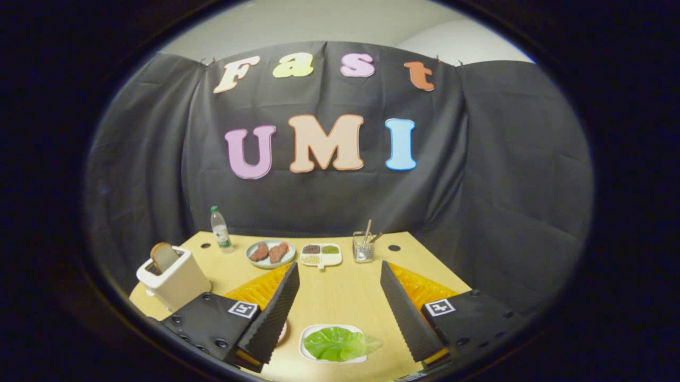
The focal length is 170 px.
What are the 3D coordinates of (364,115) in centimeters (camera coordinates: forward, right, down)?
(77.5, 9.7, -46.8)

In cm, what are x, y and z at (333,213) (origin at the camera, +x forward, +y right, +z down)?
(88.4, -5.8, 8.8)

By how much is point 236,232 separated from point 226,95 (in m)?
0.93

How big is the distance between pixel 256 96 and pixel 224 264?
924 millimetres

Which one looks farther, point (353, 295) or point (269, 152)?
point (269, 152)

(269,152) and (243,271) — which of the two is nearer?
(243,271)

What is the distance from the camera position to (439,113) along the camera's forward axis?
2.573ft

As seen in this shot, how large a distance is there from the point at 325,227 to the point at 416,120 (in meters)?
0.83

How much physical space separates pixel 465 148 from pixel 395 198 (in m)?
0.56

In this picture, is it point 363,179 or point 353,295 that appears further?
point 363,179

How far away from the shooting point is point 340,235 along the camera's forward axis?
0.92m

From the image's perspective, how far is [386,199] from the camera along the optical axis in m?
0.90

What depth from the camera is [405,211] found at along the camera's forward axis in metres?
0.89

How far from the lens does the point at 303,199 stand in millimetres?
849

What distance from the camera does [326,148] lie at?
2.622 ft

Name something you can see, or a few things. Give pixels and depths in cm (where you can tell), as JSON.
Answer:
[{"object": "white rounded tray", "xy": [306, 353]}, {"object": "white toaster", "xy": [175, 283]}, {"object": "pale wooden tabletop", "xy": [340, 294], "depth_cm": 43.5}]

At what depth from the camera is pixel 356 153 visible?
2.691 feet

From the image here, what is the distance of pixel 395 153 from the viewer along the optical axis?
83.9 centimetres
